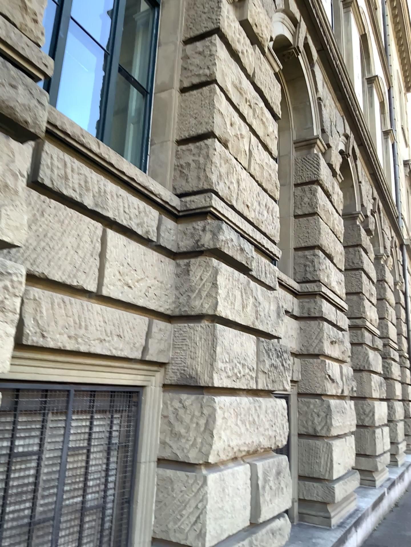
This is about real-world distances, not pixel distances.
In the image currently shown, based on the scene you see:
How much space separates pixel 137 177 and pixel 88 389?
4.82ft

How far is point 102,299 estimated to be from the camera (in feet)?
9.32

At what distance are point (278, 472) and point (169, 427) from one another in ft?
4.62

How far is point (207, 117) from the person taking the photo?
3.80m

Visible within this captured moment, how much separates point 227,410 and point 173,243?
132 centimetres

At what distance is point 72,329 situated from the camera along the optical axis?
102 inches

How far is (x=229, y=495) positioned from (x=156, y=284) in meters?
1.65

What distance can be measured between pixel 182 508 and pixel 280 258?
2.72 meters

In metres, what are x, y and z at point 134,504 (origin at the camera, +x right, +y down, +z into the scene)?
(-0.47, 1.60, 3.08)

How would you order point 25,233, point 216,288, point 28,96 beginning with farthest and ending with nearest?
point 216,288, point 25,233, point 28,96

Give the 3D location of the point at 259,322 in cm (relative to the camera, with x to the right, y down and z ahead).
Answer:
(48, 49, 404)

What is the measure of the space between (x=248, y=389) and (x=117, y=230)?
1.62 metres

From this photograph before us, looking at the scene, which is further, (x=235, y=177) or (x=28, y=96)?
(x=235, y=177)

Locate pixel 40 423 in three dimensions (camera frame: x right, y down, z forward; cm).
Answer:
(-94, 89, 261)

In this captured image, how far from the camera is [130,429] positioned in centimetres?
316

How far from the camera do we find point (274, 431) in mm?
4035

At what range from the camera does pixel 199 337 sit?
10.6ft

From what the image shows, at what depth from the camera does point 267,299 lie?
4.32 metres

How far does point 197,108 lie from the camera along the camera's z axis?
12.6 feet

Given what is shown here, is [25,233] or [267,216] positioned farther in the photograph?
[267,216]

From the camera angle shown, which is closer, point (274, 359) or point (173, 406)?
point (173, 406)

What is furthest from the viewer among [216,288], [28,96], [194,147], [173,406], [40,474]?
[194,147]

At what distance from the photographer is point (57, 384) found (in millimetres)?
2734
